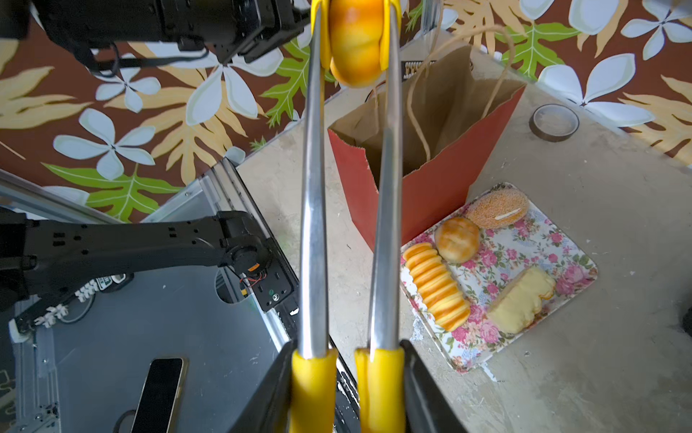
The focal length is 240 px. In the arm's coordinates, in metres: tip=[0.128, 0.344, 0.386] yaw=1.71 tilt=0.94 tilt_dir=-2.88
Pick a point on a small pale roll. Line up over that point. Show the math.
Small pale roll: pixel (501, 208)
Spot straight below the gripper: (345, 354)
Offset right in the picture ~ 0.229 m
Offset up in the picture ~ 0.212 m
Picture right, in the arm's axes = (cos(yaw), sin(yaw)) = (cos(1.71), sin(1.71)) = (-0.139, 0.990)
Picture up, in the arm's axes = (-sin(yaw), cos(yaw)) = (-0.990, -0.139)
Move = offset right * picture right + offset up * picture up = 0.229 * (-0.139, 0.990) + 0.212 * (-0.990, -0.139) = (-0.242, 0.197) m
Target = tip + move = (0.128, 0.344) + (-0.242, 0.197) = (-0.114, 0.541) m
Distance to move = sqrt((-0.242)**2 + 0.197**2) = 0.312 m
Lined up before the move (within 0.02 m)? 0.312 >= 0.02, so no
